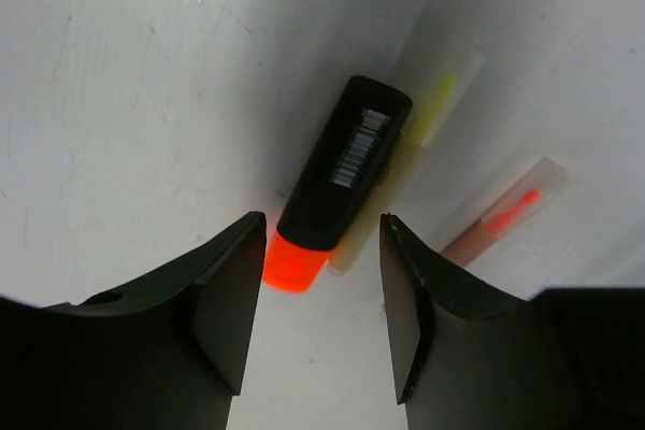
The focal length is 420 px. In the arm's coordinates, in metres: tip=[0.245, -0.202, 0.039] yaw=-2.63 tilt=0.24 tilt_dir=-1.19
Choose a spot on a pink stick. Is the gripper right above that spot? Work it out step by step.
Pink stick: at (500, 220)
Spot straight below the gripper: (320, 198)
Offset right in the image ≈ 0.077 m
Offset up in the image ≈ -0.022 m
Image right, in the arm's axes = (cos(yaw), sin(yaw)) = (cos(-2.63), sin(-2.63)) = (-0.872, -0.490)
Image up, in the arm's axes = (-sin(yaw), cos(yaw)) = (0.490, -0.872)
Move = offset right · image right + offset up · image up = 0.077 · (-0.872, -0.490) + (-0.022) · (0.490, -0.872) = (-0.078, -0.019) m
Target = tip + move = (0.245, -0.202) + (-0.078, -0.019) = (0.167, -0.221) m
Distance to move = √((-0.078)² + (-0.019)²) = 0.080 m
Lined up (within 0.02 m)? 0.080 ≥ 0.02, so no
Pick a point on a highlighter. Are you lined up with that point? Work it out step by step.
Highlighter: at (344, 168)
Spot straight below the gripper: (320, 198)
Offset right in the image ≈ 0.009 m
Offset up in the image ≈ 0.013 m
Image right, in the arm's axes = (cos(yaw), sin(yaw)) = (cos(-2.63), sin(-2.63)) = (-0.872, -0.490)
Image up, in the arm's axes = (-sin(yaw), cos(yaw)) = (0.490, -0.872)
Move = offset right · image right + offset up · image up = 0.009 · (-0.872, -0.490) + 0.013 · (0.490, -0.872) = (-0.001, -0.016) m
Target = tip + move = (0.245, -0.202) + (-0.001, -0.016) = (0.244, -0.218) m
Distance to move = √((-0.001)² + (-0.016)²) = 0.016 m
Lined up (within 0.02 m)? 0.016 < 0.02, so yes
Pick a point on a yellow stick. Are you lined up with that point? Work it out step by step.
Yellow stick: at (429, 108)
Spot straight below the gripper: (320, 198)
Offset right in the image ≈ 0.040 m
Offset up in the image ≈ 0.032 m
Image right, in the arm's axes = (cos(yaw), sin(yaw)) = (cos(-2.63), sin(-2.63)) = (-0.872, -0.490)
Image up, in the arm's axes = (-sin(yaw), cos(yaw)) = (0.490, -0.872)
Move = offset right · image right + offset up · image up = 0.040 · (-0.872, -0.490) + 0.032 · (0.490, -0.872) = (-0.019, -0.048) m
Target = tip + move = (0.245, -0.202) + (-0.019, -0.048) = (0.226, -0.250) m
Distance to move = √((-0.019)² + (-0.048)²) = 0.052 m
Lined up (within 0.02 m)? 0.052 ≥ 0.02, so no
